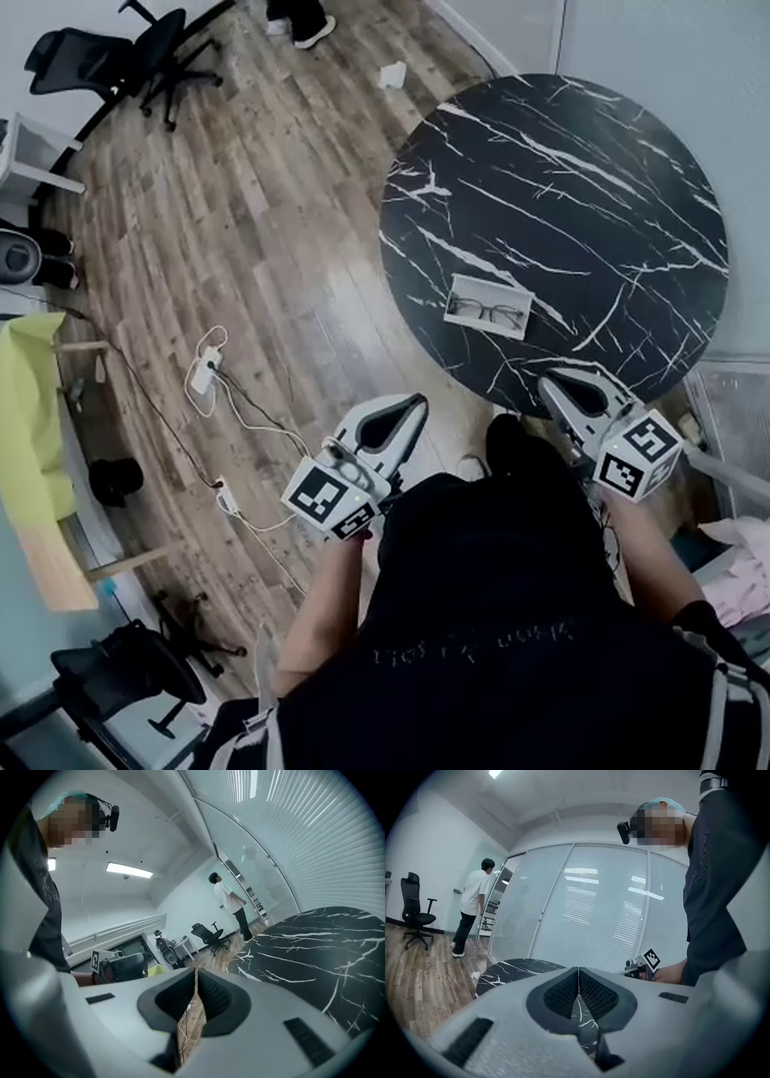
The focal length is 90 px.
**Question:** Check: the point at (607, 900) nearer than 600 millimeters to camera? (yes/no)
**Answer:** no

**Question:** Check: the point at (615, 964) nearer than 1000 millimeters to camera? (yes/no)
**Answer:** yes

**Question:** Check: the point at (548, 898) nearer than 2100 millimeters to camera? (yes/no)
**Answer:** yes

